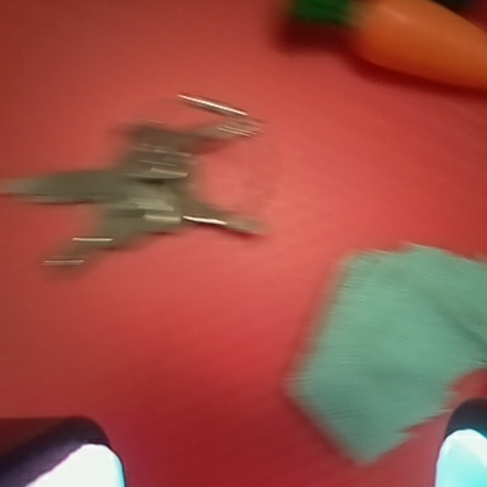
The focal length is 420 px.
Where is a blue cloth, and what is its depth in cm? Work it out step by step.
Location: (412, 341)
Edge pixels: (378, 251), (453, 389)
Span in pixels = √((453 - 378)² + (389 - 251)²) = 157 px
Physical span ≈ 7.4 cm
Depth = focal length · physical span / span in pixels = 420 · 7.4 / 157 = 19.8 cm
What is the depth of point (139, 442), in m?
0.187
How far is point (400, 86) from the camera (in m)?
0.194
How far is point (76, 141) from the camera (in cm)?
17.5
